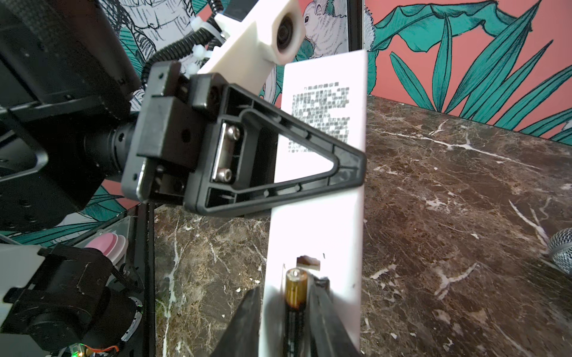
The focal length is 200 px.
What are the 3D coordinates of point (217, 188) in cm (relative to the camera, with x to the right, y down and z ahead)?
(-3.3, 0.2, 10.0)

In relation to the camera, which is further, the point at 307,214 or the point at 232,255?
the point at 232,255

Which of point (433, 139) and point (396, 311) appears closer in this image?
point (396, 311)

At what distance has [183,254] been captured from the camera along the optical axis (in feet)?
1.273

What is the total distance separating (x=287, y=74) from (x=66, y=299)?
1.016ft

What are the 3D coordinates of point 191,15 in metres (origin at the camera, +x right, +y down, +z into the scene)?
(-0.196, -0.338, 0.425)

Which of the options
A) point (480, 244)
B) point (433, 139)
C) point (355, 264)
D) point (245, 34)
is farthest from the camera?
point (433, 139)

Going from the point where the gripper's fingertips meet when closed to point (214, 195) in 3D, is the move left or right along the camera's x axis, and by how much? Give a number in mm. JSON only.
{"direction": "left", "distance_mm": 34}

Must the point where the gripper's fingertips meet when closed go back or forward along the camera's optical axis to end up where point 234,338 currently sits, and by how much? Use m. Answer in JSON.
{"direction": "back", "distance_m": 0.032}

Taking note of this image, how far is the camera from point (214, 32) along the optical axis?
153 mm

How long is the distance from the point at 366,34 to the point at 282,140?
67.3 cm

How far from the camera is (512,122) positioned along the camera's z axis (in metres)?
0.413

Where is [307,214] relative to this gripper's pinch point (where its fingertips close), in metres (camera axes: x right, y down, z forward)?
(0.013, -0.036, 0.008)

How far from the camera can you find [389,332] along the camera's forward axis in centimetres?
23.0

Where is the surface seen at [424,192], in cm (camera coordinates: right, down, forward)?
(24.4, 1.2, 34.6)

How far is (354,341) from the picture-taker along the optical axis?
0.089 metres

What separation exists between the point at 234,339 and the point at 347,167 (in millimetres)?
77

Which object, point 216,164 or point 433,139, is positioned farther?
point 433,139

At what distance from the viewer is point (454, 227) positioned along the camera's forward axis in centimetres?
29.2

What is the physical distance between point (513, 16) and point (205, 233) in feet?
2.229

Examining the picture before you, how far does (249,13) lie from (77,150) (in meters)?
0.153

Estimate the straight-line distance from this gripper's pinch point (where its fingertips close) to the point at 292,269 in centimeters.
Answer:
1.4

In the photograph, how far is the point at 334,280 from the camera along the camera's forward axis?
9.3cm

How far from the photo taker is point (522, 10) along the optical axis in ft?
1.121

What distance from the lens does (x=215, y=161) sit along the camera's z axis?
100 millimetres

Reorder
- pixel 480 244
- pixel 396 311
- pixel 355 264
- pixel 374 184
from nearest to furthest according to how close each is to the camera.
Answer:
pixel 355 264 < pixel 396 311 < pixel 480 244 < pixel 374 184

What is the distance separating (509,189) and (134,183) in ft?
1.548
